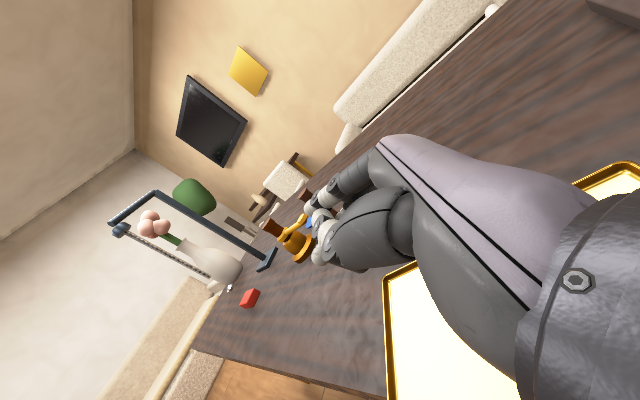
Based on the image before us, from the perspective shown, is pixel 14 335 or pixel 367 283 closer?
pixel 367 283

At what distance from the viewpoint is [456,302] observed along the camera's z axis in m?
0.053

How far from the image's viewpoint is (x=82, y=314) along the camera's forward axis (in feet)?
10.920

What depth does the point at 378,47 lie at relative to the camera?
2214mm

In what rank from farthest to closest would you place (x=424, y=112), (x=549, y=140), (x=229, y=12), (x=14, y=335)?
(x=14, y=335), (x=229, y=12), (x=424, y=112), (x=549, y=140)

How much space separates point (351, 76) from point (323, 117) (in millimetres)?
598

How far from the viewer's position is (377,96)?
2.410 metres

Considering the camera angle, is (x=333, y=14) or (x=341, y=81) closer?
(x=333, y=14)

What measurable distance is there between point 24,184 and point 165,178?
1.909m

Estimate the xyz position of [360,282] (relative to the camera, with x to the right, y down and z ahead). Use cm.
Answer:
(7.7, 15.7, 44.1)

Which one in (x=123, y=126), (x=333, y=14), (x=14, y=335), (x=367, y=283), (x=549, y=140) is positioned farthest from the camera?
(x=123, y=126)

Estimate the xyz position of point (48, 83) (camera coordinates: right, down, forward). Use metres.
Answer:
(-2.791, -1.198, 2.388)

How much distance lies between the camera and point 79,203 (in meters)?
3.816

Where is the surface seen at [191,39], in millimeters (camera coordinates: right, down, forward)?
(-1498, -1871, 2707)

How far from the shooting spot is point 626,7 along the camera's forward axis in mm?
296

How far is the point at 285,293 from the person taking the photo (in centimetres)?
69.2

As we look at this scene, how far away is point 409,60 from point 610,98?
2209 millimetres

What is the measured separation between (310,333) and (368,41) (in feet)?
8.287

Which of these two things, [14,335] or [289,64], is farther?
[14,335]

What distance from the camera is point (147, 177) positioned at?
4552mm

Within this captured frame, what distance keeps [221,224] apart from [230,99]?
279.0 centimetres

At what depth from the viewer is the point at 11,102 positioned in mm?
2205

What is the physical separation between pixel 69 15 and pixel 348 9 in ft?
8.473
